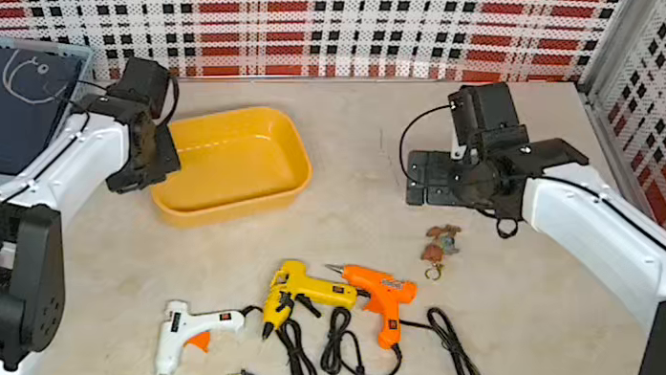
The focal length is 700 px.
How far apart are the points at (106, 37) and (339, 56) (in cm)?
42.0
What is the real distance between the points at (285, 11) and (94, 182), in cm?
61.0
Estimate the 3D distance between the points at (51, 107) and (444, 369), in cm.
68.6
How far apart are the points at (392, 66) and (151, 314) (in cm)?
64.0
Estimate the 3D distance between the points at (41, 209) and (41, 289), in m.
0.070
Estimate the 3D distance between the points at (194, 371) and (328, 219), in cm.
30.7
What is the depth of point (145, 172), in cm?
90.6
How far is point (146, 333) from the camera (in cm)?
94.1
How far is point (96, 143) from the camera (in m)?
0.700
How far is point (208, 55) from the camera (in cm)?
126.5
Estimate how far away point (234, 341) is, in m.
0.931
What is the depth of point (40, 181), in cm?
62.7
